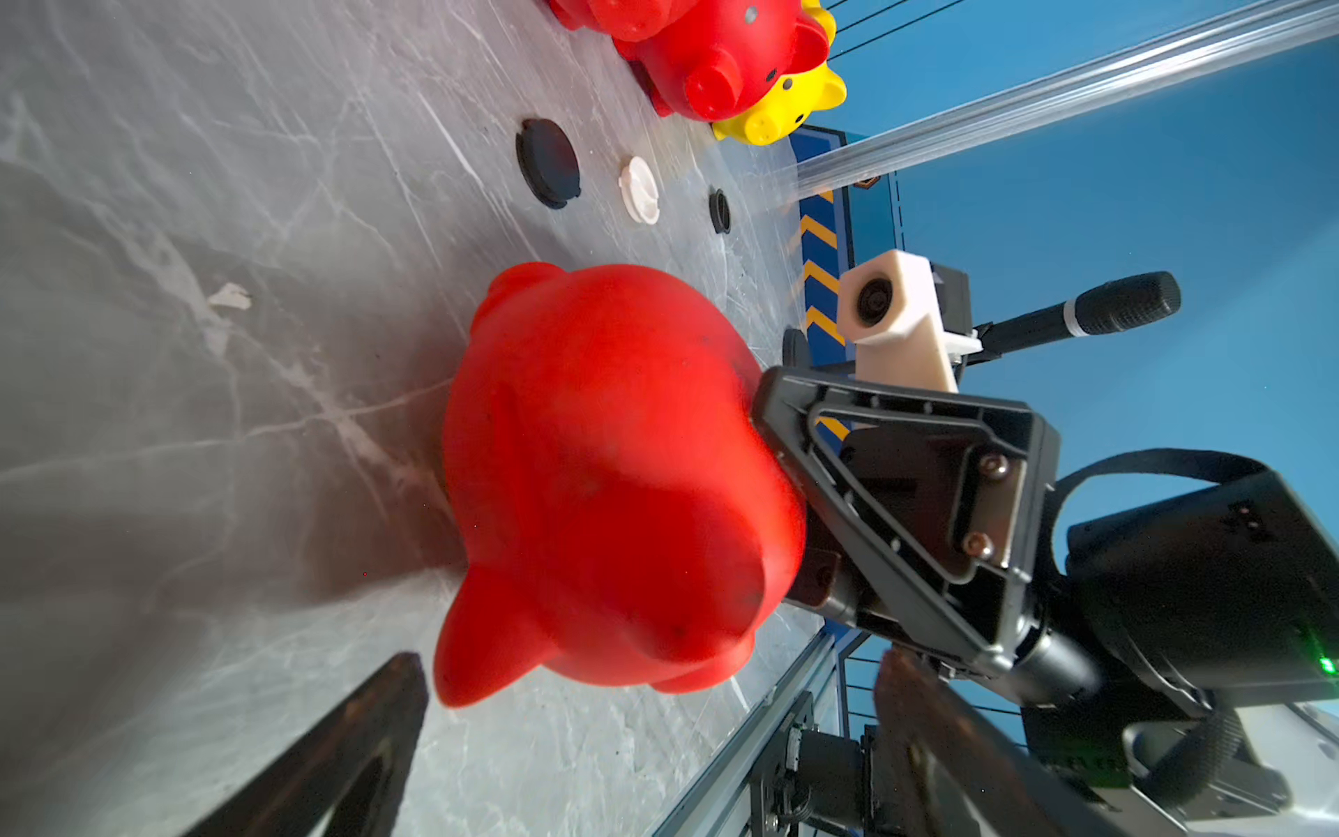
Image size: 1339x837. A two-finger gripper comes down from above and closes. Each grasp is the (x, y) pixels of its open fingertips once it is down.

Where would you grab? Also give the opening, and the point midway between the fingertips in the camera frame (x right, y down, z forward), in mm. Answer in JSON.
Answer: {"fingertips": [[526, 96], [566, 229]], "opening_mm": 53, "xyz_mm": [-48, -103, 210]}

